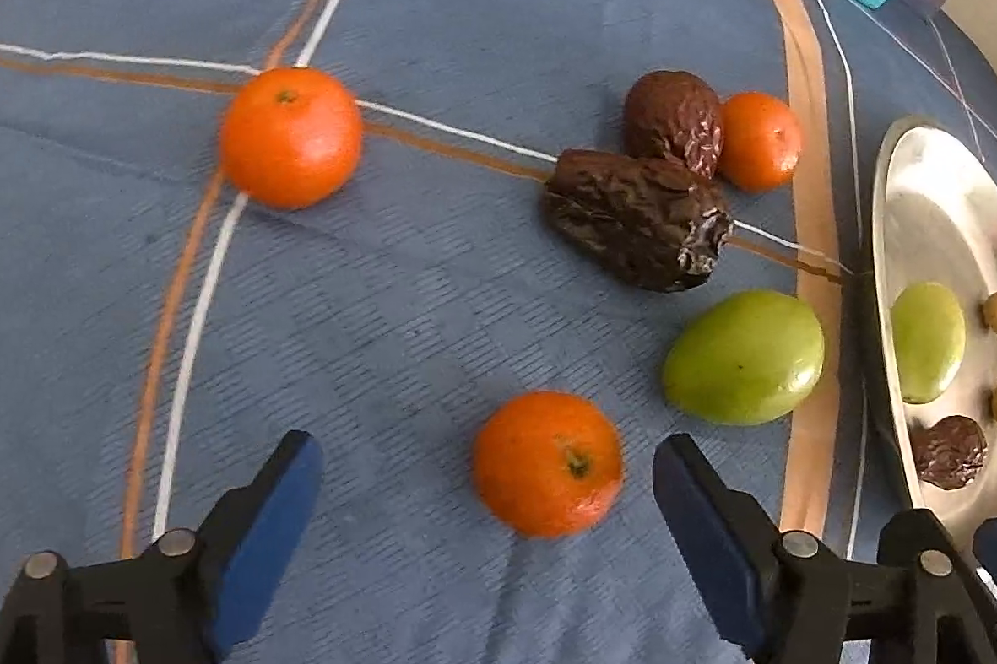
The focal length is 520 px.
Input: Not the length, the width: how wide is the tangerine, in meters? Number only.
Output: 0.036
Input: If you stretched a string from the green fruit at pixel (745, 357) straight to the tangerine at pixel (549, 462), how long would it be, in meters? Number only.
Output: 0.060
